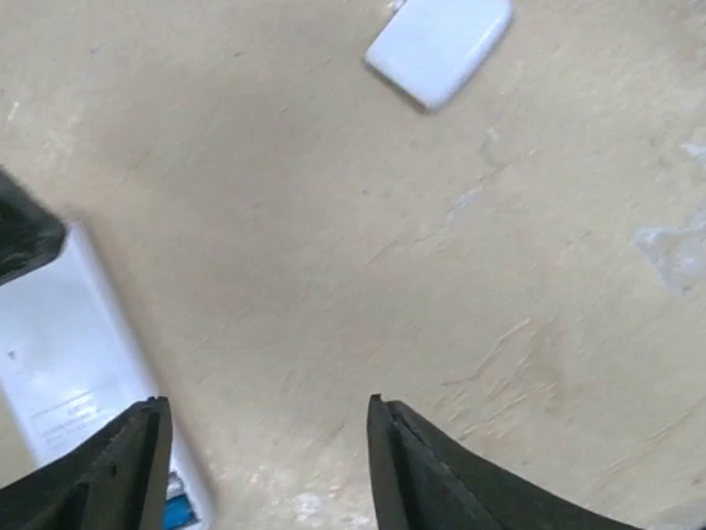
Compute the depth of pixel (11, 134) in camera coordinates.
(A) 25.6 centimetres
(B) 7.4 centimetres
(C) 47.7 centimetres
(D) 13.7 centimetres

A

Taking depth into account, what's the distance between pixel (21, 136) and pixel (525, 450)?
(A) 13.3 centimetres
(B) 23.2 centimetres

B

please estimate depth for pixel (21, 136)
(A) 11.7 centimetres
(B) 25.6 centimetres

B

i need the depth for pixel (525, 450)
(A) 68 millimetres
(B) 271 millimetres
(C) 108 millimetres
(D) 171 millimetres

B

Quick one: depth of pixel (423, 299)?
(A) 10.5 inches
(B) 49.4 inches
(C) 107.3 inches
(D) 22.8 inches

A

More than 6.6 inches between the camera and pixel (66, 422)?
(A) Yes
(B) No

A

